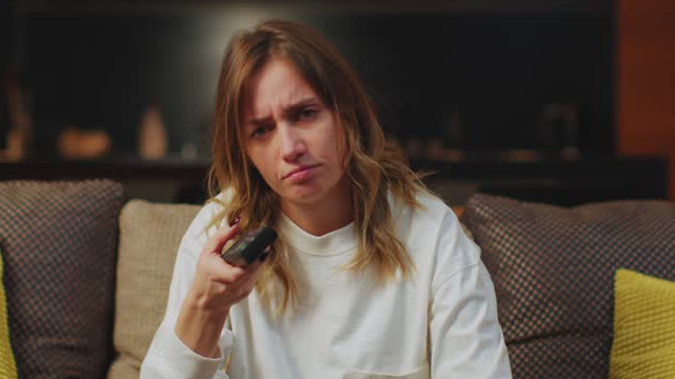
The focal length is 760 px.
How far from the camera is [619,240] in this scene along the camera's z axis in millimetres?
1457

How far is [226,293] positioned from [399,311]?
0.33 m

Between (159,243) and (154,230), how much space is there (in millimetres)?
35

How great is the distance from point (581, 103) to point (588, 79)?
0.15 metres

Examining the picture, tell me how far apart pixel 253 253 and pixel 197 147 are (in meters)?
3.72

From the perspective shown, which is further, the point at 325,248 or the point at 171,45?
the point at 171,45

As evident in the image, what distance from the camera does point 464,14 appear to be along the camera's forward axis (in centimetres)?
466

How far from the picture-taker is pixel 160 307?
1461mm

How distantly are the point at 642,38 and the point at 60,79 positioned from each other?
335 cm

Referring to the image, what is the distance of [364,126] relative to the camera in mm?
1293

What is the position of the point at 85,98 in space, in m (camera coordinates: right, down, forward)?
(-1.53, -0.56, 4.56)

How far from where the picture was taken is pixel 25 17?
451 centimetres

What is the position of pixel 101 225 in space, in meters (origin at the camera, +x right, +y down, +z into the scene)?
(-0.48, 0.07, 1.53)

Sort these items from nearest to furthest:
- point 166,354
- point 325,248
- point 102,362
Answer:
1. point 166,354
2. point 325,248
3. point 102,362

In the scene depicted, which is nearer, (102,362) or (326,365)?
(326,365)

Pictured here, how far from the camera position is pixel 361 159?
125cm

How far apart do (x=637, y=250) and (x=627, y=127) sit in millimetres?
2877

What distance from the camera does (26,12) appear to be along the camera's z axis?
177 inches

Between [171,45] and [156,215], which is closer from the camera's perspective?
[156,215]

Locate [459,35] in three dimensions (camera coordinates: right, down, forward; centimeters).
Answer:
(75, -95, 466)

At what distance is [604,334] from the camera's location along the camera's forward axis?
4.62 ft

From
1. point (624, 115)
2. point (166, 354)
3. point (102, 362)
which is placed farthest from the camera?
point (624, 115)

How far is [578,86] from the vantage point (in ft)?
15.2
